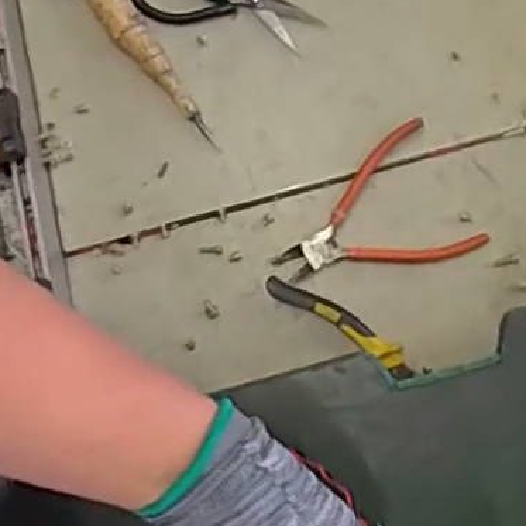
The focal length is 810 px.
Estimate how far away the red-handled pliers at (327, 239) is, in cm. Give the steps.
Opposite edges: (272, 263), (489, 236)
Actual span parallel to the image plane ≈ 16.3 cm
Span in pixels = √((489 − 272)² + (263 − 236)²) = 219 px
Depth = focal length × actual span / span in pixels = 810 × 16.3 / 219 = 60.3 cm
